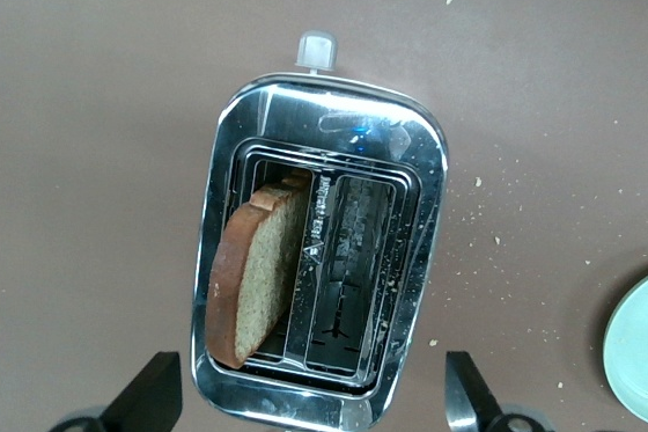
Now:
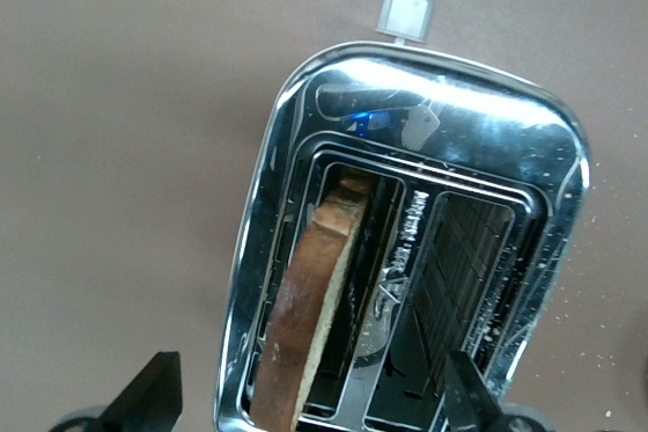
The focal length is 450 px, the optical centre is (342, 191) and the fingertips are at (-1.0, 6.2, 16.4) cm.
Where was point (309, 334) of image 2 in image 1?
[239, 276]
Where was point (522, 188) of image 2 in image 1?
[400, 169]
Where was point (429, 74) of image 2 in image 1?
[320, 91]
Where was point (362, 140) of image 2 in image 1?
[280, 142]
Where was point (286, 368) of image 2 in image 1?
[224, 301]
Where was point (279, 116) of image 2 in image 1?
[220, 129]
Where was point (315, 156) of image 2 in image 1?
[247, 156]
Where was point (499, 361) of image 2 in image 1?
[401, 306]
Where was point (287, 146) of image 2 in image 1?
[227, 150]
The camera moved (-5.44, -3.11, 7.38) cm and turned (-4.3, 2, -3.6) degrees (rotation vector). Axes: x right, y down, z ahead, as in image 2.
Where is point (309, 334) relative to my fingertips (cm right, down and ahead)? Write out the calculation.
In image 1: (239, 276)
Lens distortion: small
With the camera's turn undone = (239, 276) rotated by (4.3, -2, 3.6) degrees = (219, 235)
Shift in y = 235 − 334 = -99 px
Pixels from centre = 235 − 191 = 44 px
Depth = (focal length × move down − pixels from centre × move ahead) / shift = (450 × (-3.11) − 44 × 7.38) / (-99) = (-1399.5 − 324.72) / (-99) = -1724.22 / (-99) = 17.4 cm
Right of the camera = (x − centre x) × depth / focal length = (309 − 342) × 17.4 / 450 = -1.3 cm
Down from the camera = (y − centre y) × depth / focal length = (334 − 191) × 17.4 / 450 = 5.5 cm
From the fingertips = (right, down, depth) − fingertips = (-1.3, 5.5, 17.4) − (-1.0, 6.2, 16.4) = (-0.3, -0.7, 1.0) cm
Between the fingers? maybe
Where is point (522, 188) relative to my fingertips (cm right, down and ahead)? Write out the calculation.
In image 1: (400, 169)
Lens distortion: small
With the camera's turn undone = (400, 169) rotated by (4.3, -2, 3.6) degrees = (387, 138)
Shift in x = 387 − 522 = -135 px
Pixels from centre = 387 − 342 = 45 px
Depth = (focal length × move right − pixels from centre × move ahead) / shift = (450 × (-5.44) − 45 × 7.38) / (-135) = (-2448 − 332.1) / (-135) = -2780.1 / (-135) = 20.6 cm
Right of the camera = (x − centre x) × depth / focal length = (522 − 342) × 20.6 / 450 = 8.2 cm
Down from the camera = (y − centre y) × depth / focal length = (188 − 191) × 20.6 / 450 = -0.1 cm
From the fingertips = (right, down, depth) − fingertips = (8.2, -0.1, 20.6) − (-1.0, 6.2, 16.4) = (9.2, -6.3, 4.2) cm
Between the fingers? no
